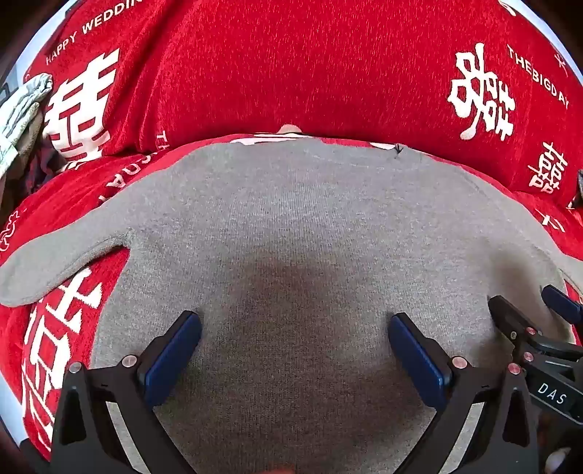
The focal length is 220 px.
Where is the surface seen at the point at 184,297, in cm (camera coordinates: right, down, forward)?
(-6.1, 2.7, 11.4)

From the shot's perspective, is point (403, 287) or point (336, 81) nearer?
point (403, 287)

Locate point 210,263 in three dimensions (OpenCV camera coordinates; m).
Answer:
(-0.051, 0.009, 0.130)

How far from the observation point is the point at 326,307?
113 millimetres

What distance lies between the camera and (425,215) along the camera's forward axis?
0.170 m

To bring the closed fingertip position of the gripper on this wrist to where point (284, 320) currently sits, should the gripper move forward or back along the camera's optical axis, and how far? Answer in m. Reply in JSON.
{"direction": "back", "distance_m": 0.022}

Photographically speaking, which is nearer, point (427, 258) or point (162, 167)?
point (427, 258)

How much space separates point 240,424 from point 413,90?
40.3cm

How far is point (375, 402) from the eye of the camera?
0.080 metres

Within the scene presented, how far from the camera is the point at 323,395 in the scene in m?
0.083

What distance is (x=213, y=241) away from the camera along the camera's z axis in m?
0.143

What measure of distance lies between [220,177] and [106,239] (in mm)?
120

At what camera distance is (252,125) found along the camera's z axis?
32.3 centimetres

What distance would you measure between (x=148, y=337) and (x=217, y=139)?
329 mm

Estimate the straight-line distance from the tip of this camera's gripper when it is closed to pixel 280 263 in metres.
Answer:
0.028

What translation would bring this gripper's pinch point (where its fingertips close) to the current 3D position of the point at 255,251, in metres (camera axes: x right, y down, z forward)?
(-0.023, -0.034, 0.008)

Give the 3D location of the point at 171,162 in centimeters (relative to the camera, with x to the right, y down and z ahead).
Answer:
(-18.1, -12.8, 28.1)

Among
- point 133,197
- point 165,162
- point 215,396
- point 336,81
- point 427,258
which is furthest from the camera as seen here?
point 165,162

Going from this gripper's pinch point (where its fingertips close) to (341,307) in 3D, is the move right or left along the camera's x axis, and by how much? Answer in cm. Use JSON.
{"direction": "right", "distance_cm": 2.5}

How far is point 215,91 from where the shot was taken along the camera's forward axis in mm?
269

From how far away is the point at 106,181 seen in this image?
0.257m

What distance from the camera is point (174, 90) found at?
0.879 ft

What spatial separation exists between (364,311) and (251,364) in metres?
0.062

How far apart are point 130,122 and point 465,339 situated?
547mm

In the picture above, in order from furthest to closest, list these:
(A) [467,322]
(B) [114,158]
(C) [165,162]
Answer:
(B) [114,158], (C) [165,162], (A) [467,322]

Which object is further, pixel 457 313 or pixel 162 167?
pixel 162 167

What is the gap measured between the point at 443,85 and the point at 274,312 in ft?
1.263
